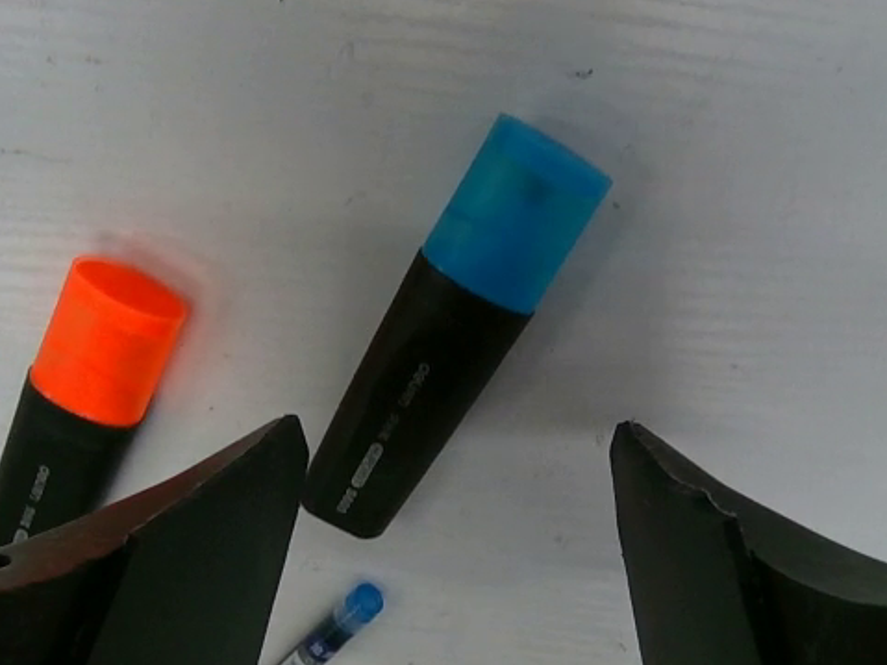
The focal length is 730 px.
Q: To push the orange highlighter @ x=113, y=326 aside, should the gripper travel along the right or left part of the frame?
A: Left.
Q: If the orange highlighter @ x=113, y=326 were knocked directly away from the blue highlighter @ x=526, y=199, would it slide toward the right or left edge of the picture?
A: Left.
